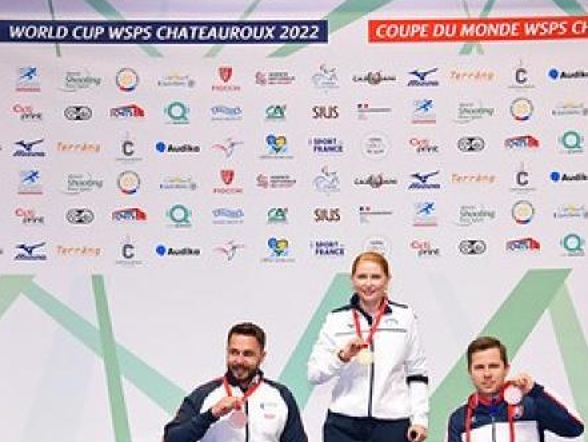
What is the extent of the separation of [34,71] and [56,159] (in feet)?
1.50

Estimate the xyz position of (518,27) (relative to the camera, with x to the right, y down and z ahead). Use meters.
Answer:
(1.14, -0.98, 7.14)

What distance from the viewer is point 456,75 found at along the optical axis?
7.17 m

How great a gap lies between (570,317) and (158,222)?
215 cm

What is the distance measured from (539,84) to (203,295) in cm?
202

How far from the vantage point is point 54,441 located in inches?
280

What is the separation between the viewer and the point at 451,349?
7.17m

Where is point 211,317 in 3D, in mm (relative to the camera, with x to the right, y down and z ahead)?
(-417, 486, 7175)

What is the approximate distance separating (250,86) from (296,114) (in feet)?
0.90

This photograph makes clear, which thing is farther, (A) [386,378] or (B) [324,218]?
(B) [324,218]

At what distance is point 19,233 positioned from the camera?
7.15m

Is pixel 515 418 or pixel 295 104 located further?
pixel 295 104

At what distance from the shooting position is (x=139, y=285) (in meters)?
7.17

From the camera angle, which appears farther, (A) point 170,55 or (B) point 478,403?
(A) point 170,55

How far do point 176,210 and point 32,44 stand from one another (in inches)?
43.2

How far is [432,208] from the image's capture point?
23.6 ft

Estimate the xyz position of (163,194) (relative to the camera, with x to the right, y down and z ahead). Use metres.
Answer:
(-0.66, -0.14, 7.19)

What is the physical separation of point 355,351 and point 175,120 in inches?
84.3

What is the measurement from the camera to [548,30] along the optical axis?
23.4 feet

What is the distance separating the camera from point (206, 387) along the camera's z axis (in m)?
5.20

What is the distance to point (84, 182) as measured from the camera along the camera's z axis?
717cm
